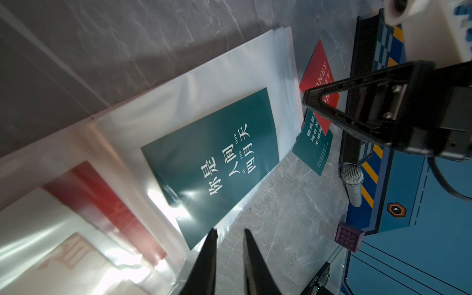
Please estimate how far the red card at (317, 76) lies ahead of the gripper tips along its pointing axis. Use centimetres. Tell me briefly. About 24.0 cm.
I need to center on the red card at (317, 76). Shift left or right? Tell me briefly. Hmm, right.
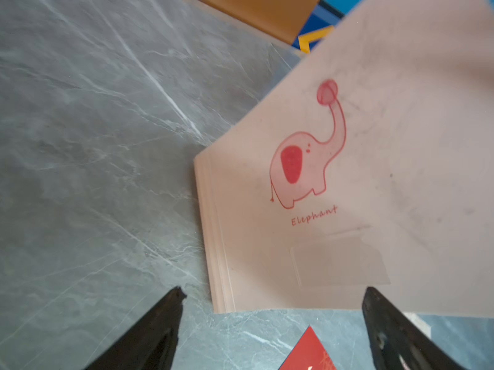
Please estimate how far the red card at (309, 356) lies ahead of the gripper tips along its pointing axis. Use centimetres. Tell me briefly. About 6.4 cm.
I need to center on the red card at (309, 356). Shift left or right? Tell me briefly. Hmm, right.
